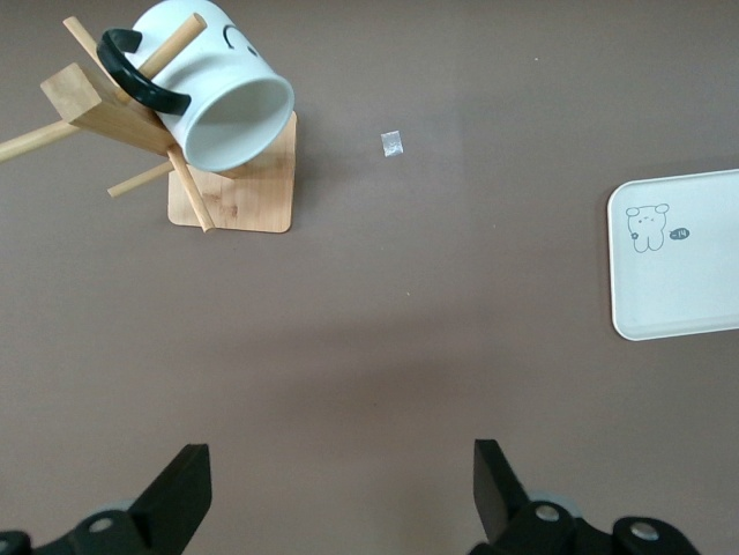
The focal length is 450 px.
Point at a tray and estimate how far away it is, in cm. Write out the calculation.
Pixel: (673, 226)
Endpoints: (672, 177), (679, 334)
Apparent size = √((679 − 672)² + (334 − 177)²) = 157 px
True size ≈ 21.8 cm
Depth = focal length × true size / apparent size = 450 × 21.8 / 157 = 62.5 cm
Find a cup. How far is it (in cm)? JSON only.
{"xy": [219, 98], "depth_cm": 29.1}
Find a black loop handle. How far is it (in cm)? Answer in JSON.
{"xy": [117, 41], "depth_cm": 26.3}
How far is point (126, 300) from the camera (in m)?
0.602
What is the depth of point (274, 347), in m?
0.615
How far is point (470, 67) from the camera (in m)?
0.575
